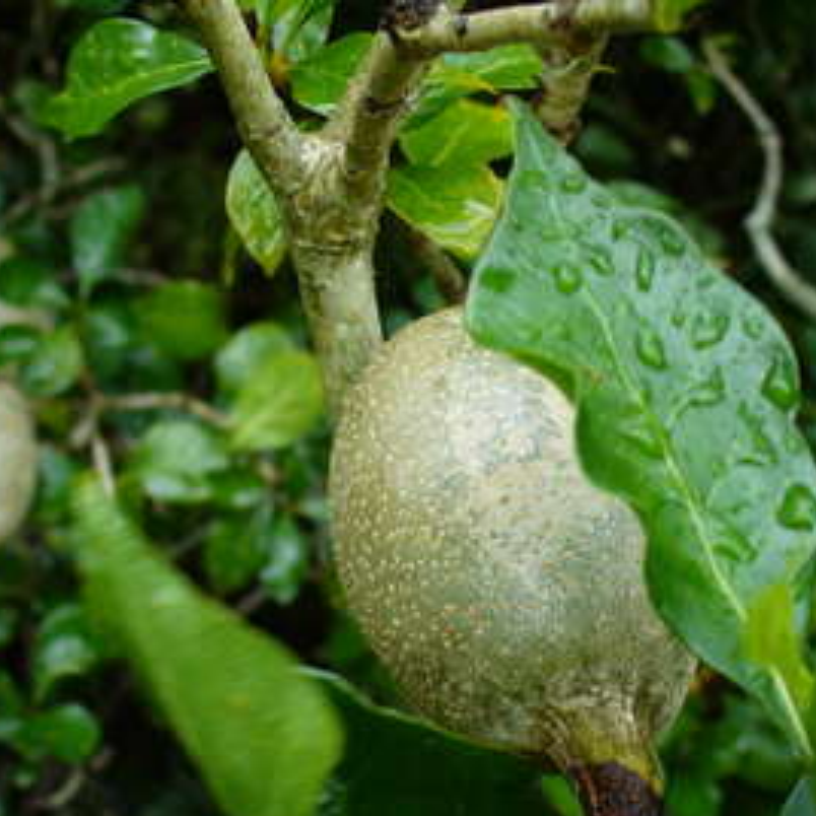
The estimated depth of the gardenia fruit at pixel <494, 555> from the camera is 31.9 cm.
The camera depth at the spot at pixel <607, 753> is 31.8 cm.
From the lens, the small leaf at pixel <659, 394> is about 32.0 cm away.
